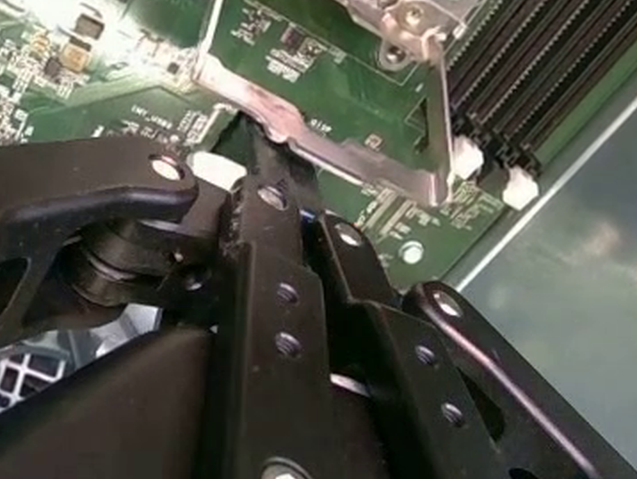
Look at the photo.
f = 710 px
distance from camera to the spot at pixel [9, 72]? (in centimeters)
Depth: 18.5 cm.
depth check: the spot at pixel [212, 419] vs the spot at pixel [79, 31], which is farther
The spot at pixel [79, 31], I'd say.
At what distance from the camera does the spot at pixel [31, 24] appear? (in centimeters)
The spot at pixel [31, 24] sits about 17.8 cm away.
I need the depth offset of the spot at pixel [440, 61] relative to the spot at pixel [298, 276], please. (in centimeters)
It's 9.6 cm deeper.
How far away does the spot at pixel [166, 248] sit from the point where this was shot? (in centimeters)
11.5 cm or so.
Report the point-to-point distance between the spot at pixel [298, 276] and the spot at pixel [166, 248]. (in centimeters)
roughly 2.7 cm
